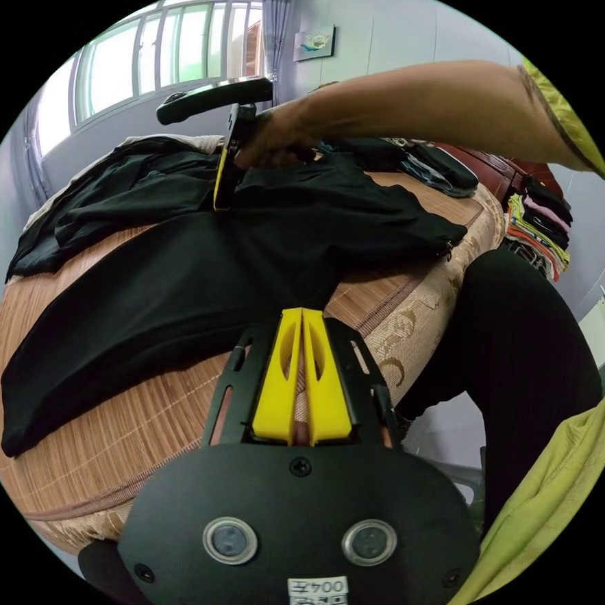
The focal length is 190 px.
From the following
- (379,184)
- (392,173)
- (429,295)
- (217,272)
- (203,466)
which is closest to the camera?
(203,466)

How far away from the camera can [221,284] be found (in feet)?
0.77

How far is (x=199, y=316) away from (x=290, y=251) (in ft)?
0.52

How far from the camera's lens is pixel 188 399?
0.16 metres

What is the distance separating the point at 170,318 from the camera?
195 millimetres

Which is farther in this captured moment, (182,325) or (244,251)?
(244,251)

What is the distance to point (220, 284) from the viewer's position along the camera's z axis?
0.23 m

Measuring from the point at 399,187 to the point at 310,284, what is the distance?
1.937ft

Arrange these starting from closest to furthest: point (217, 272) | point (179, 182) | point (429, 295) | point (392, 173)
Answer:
point (217, 272) → point (429, 295) → point (179, 182) → point (392, 173)

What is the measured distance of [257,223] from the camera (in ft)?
1.03

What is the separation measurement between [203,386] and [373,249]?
302 millimetres

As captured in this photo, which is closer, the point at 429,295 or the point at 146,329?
the point at 146,329

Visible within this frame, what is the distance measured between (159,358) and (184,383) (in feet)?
0.14

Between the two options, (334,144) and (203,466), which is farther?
(334,144)

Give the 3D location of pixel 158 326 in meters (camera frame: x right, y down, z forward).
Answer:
(-0.167, 0.025, 0.186)

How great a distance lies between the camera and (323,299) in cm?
25.7

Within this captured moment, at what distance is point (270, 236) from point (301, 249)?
0.06 meters

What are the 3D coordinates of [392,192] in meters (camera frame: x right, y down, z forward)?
(0.293, -0.365, 0.542)

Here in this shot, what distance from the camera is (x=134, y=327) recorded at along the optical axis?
0.594 feet

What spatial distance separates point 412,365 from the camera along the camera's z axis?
0.25 m

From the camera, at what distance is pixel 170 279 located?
0.745ft

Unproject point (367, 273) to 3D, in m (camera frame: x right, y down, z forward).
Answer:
(0.106, -0.049, 0.306)

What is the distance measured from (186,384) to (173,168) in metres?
0.82
